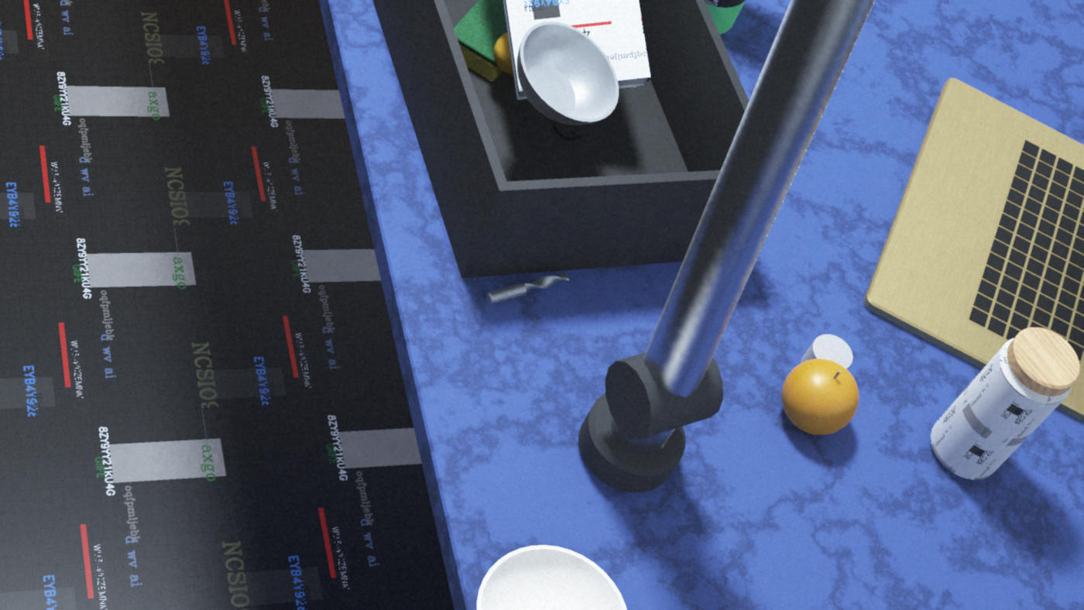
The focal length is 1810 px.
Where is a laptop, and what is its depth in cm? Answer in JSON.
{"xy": [987, 234], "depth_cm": 173.2}
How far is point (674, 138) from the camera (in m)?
1.698
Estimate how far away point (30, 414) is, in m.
2.351
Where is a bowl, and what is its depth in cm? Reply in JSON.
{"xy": [566, 74], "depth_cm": 158.9}
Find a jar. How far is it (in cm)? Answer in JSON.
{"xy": [1005, 402], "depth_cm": 147.7}
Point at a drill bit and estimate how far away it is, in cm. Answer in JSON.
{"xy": [523, 288], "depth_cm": 153.3}
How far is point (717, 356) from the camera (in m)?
1.564
